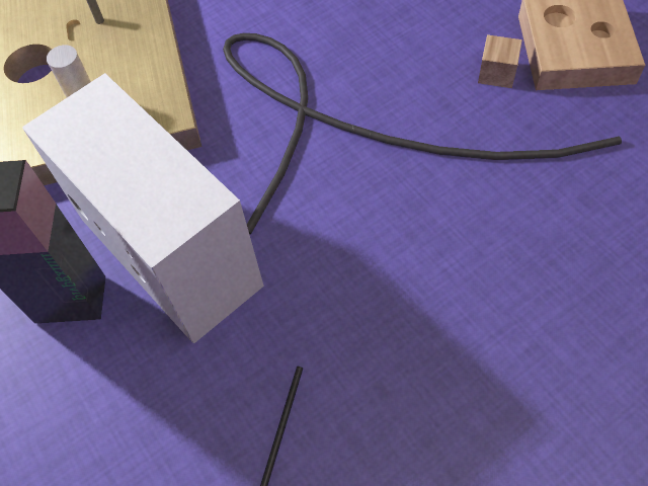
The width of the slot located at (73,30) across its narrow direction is 0.9 centimeters.
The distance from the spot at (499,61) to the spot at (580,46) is 5.2 centimeters.
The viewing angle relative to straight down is 30 degrees.
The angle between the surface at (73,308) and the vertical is 0 degrees.
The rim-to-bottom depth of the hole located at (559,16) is 0.6 centimeters.
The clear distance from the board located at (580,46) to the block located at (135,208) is 20.6 centimeters.
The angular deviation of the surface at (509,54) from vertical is 90 degrees.
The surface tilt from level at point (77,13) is 0 degrees.
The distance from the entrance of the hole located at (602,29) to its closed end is 0.7 centimeters.
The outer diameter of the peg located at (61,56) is 1.7 centimeters.
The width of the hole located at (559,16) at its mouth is 2.0 centimeters.
